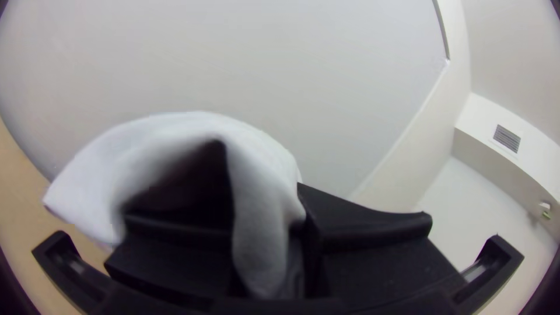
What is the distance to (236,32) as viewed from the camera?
327mm

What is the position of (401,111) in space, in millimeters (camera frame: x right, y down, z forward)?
(425, -78, 613)

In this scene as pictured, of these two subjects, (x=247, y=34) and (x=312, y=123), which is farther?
(x=312, y=123)

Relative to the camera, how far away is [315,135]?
0.499 m

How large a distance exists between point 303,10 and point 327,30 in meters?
0.074

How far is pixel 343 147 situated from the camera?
22.03 inches

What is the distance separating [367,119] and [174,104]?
0.506 m

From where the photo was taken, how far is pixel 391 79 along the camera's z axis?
0.531 m

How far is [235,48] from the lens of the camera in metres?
0.338

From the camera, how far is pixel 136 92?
0.289 meters

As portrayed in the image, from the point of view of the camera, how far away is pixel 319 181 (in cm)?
57.8

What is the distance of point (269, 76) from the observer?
1.272ft

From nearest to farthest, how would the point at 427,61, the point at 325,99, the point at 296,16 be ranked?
the point at 296,16 < the point at 325,99 < the point at 427,61

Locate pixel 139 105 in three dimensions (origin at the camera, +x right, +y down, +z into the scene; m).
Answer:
(-0.259, -0.051, 0.300)

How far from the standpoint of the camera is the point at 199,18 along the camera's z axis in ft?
0.944

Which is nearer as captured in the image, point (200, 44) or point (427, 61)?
point (200, 44)

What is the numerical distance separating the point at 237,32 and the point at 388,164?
708 mm

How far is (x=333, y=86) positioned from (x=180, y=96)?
0.340 metres

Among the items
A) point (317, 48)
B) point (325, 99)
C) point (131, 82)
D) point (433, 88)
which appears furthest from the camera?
point (433, 88)

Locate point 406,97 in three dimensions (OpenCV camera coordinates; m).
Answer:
(0.445, -0.127, 0.598)

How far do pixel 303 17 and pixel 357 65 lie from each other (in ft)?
0.630

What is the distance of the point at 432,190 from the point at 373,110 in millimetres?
1163

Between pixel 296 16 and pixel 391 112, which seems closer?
pixel 296 16
